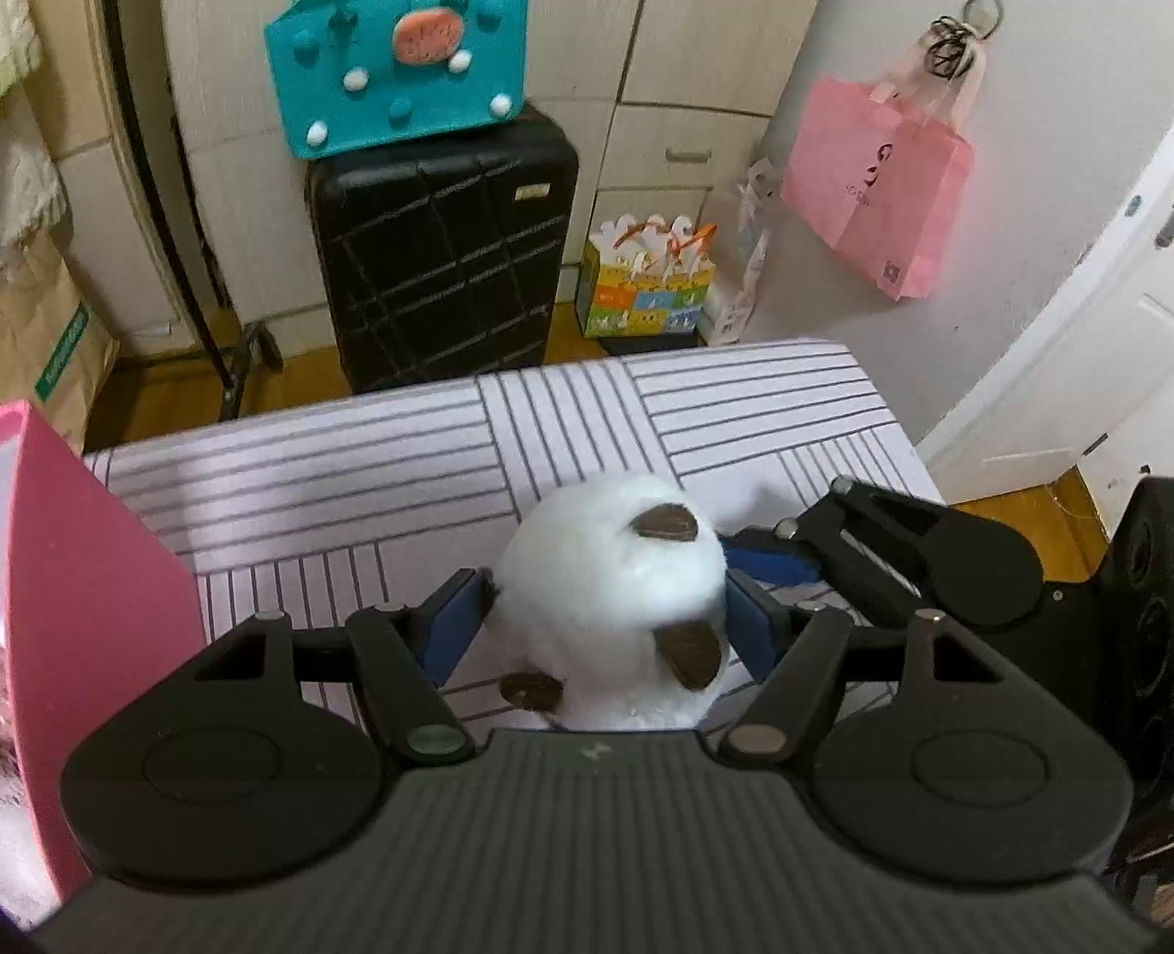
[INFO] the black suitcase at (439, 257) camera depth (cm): 67.8
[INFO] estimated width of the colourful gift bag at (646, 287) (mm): 271
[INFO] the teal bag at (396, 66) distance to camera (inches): 18.7
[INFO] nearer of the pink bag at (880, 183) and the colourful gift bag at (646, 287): pink bag
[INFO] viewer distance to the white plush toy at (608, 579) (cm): 13.7
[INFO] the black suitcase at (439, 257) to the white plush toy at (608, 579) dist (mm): 648
